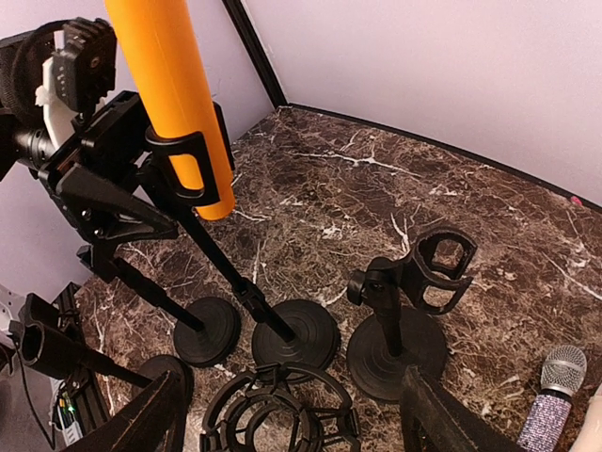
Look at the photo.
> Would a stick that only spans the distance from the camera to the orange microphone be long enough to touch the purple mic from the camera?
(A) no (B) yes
A
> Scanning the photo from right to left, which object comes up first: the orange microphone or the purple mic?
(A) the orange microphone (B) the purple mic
B
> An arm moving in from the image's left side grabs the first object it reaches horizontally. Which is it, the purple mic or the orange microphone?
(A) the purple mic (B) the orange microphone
B
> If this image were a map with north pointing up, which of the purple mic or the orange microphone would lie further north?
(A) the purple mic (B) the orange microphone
B
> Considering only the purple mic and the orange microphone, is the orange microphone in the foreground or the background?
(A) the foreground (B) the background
A
